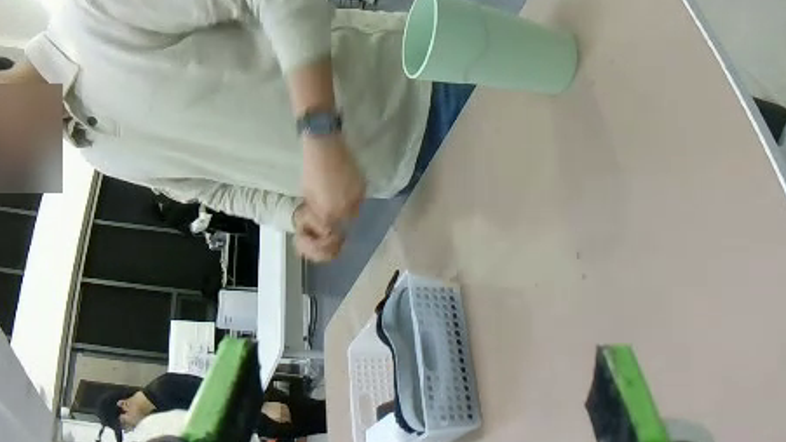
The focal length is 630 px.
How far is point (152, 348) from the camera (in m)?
6.197
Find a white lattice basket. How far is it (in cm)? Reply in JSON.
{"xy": [443, 366], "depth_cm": 70.8}
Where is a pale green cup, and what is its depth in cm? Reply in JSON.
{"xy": [492, 44], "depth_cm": 56.0}
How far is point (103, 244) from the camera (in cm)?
612.4
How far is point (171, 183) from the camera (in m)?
1.061
